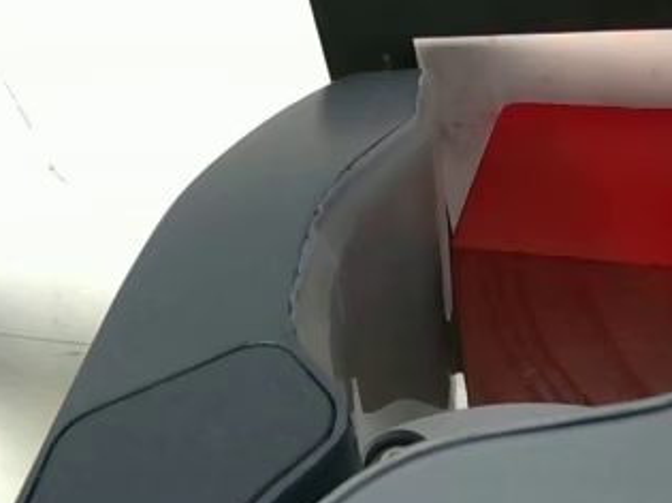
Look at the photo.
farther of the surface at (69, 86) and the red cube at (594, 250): The surface at (69, 86)
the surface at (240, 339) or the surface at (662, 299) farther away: The surface at (662, 299)
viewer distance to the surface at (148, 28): 17cm
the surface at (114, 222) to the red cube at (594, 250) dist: 13cm
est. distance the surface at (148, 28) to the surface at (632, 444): 13cm
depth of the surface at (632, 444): 6cm
